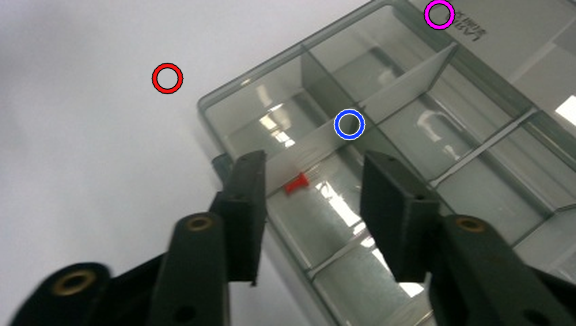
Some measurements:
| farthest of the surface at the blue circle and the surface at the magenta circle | the surface at the magenta circle |
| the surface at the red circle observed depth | 20.3 cm |
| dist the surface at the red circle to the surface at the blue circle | 13.2 cm |
